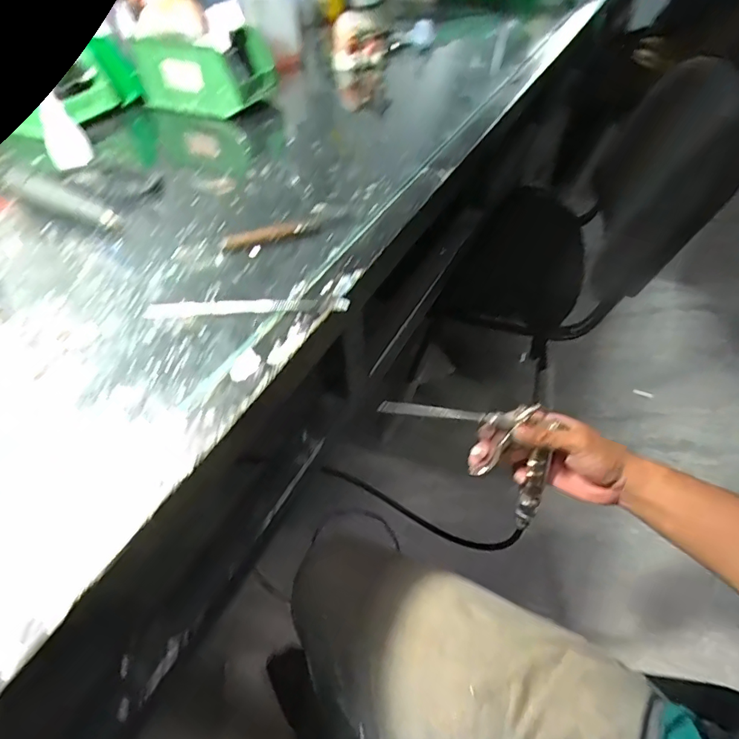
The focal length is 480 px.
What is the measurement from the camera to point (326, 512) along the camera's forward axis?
3.327 feet

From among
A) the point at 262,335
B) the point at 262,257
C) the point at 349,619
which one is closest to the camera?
the point at 262,335

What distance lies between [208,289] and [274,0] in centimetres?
63.4

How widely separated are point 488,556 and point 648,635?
320 mm

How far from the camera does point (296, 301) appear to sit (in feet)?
1.245

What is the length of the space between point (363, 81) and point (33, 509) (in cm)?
79.4

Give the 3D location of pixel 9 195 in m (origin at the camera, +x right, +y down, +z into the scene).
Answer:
(-0.383, -0.185, 0.510)

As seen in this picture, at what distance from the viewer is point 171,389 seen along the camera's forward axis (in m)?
0.325

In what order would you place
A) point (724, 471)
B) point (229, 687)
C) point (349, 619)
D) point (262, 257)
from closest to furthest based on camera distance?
point (262, 257)
point (349, 619)
point (229, 687)
point (724, 471)

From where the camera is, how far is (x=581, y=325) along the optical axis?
0.848 m

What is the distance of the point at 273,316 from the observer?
1.220 feet

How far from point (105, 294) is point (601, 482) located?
1.584 ft

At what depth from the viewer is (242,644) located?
0.954 metres

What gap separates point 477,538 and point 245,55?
1031mm

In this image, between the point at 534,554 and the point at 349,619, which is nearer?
the point at 349,619

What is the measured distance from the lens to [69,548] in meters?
0.256

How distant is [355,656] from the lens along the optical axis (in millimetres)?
454

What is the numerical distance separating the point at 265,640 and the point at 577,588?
2.114 feet

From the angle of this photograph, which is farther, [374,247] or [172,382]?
[374,247]

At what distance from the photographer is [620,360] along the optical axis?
52.22 inches

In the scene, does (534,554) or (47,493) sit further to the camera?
(534,554)

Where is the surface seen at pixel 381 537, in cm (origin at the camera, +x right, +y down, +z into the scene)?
(2.7, 38.3, 109.3)

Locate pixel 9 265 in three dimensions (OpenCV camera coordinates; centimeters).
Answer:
(-32.7, -9.5, 43.5)
